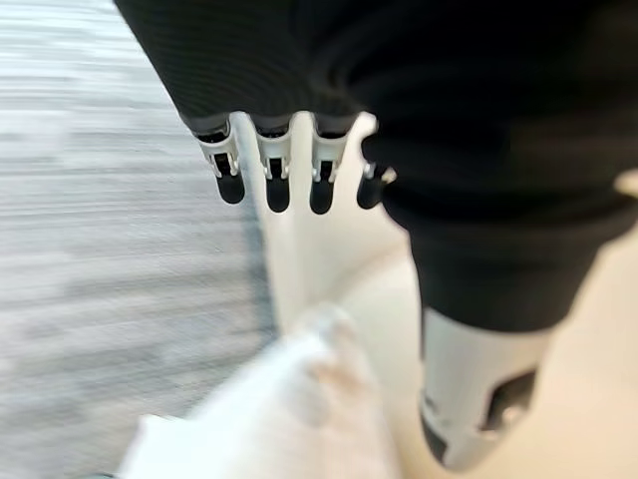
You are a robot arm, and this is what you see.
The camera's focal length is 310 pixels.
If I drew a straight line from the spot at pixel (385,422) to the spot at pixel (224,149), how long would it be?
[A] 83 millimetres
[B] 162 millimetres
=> [B] 162 millimetres
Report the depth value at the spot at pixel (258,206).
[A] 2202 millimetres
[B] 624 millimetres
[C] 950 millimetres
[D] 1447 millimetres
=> [B] 624 millimetres
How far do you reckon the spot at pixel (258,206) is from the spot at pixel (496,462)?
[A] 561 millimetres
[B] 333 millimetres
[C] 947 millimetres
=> [A] 561 millimetres
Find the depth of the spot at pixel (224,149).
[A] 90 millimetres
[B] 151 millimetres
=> [B] 151 millimetres
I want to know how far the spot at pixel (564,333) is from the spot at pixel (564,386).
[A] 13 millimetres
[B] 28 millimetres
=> [B] 28 millimetres
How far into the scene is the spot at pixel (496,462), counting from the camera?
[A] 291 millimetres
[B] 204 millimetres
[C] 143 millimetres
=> [C] 143 millimetres
